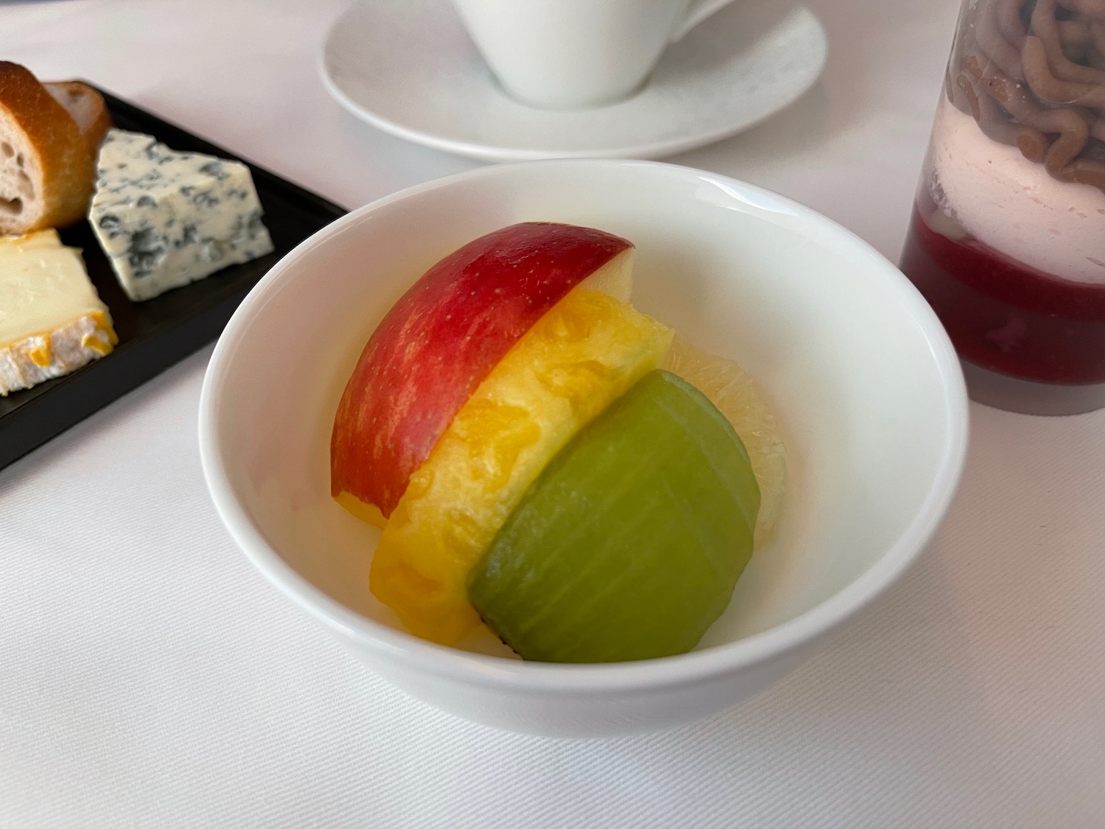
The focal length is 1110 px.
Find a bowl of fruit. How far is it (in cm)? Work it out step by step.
Position in the image: (581, 437)
Endpoints: (200, 442), (963, 437)
Span in the image = √((963 - 200)² + (442 - 437)²) = 763 px
Real span ≈ 12.1 cm
Depth = focal length · real span / span in the image = 1110 · 12.1 / 763 = 17.6 cm
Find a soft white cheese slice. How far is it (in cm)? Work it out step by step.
Position in the image: (172, 214)
Endpoints: (97, 189), (272, 247)
Span in the image = √((272 - 97)² + (247 - 189)²) = 184 px
Real span ≈ 4.3 cm
Depth = focal length · real span / span in the image = 1110 · 4.3 / 184 = 25.9 cm
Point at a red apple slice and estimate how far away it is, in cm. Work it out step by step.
Position in the image: (454, 348)
Endpoints: (331, 488), (574, 227)
Span in the image = √((574 - 331)² + (488 - 227)²) = 357 px
Real span ≈ 5.8 cm
Depth = focal length · real span / span in the image = 1110 · 5.8 / 357 = 18.0 cm
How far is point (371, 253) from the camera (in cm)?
20.1
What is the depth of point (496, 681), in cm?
13.6
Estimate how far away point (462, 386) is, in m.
0.174
